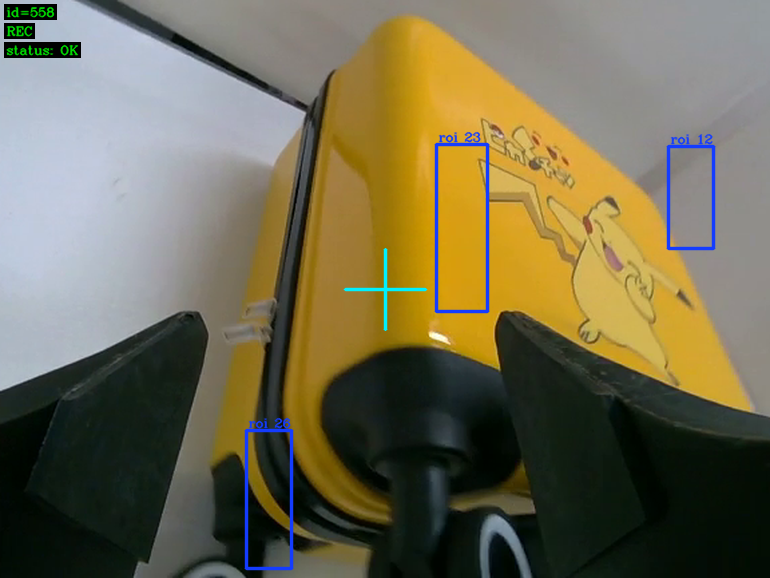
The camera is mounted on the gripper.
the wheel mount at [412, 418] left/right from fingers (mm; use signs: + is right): +23
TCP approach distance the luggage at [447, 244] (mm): 94
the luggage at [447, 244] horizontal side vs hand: right
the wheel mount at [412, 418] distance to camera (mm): 206
